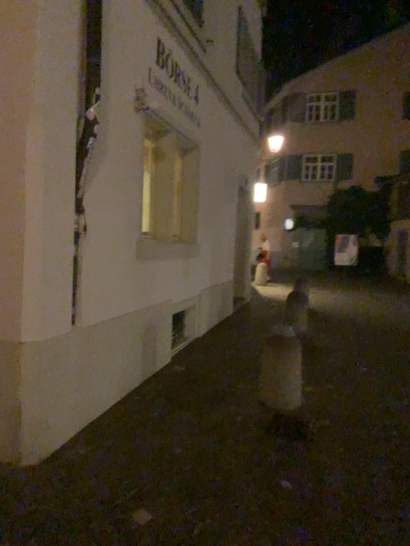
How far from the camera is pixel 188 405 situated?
12.9 feet

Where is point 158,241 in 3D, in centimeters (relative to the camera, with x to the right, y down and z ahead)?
(-49, -28, 488)

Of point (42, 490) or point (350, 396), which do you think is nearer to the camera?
point (42, 490)

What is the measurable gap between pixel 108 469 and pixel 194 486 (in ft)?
1.79

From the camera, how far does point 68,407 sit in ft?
10.3

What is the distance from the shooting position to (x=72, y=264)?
124 inches

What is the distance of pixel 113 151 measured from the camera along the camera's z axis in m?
3.63

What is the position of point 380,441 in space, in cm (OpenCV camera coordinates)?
(137, 136, 355)

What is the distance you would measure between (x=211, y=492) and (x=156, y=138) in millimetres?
3531

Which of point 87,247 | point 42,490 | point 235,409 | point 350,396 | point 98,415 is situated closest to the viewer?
point 42,490

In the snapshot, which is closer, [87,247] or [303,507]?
[303,507]

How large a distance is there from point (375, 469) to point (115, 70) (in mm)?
3508

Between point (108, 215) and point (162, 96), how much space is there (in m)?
1.72

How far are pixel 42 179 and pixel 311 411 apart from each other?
2.92 m

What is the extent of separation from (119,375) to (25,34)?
2663 millimetres

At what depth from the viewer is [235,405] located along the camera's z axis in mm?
4008

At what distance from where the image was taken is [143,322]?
440cm

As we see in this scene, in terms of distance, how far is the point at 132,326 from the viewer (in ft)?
13.7

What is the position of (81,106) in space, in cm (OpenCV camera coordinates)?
(-83, -109, 308)

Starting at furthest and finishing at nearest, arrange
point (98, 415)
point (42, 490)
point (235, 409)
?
point (235, 409) → point (98, 415) → point (42, 490)

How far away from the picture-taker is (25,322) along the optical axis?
2756mm

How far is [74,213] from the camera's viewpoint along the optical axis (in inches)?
123

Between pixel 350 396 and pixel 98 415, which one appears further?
pixel 350 396
